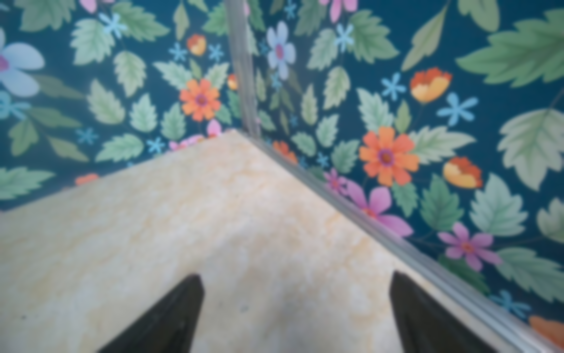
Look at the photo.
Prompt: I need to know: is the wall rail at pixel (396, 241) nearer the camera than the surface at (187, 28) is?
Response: yes

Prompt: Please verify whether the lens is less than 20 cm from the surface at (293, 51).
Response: no

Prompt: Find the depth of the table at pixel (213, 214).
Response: about 29.8 cm

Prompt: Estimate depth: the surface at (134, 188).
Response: about 34.1 cm

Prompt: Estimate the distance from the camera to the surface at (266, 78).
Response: about 43.7 cm

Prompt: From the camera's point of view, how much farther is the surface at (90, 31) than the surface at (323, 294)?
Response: about 8.8 cm

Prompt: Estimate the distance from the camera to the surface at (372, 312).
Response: about 20.4 cm

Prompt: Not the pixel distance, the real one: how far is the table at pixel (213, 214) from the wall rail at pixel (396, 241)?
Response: about 26.6 cm

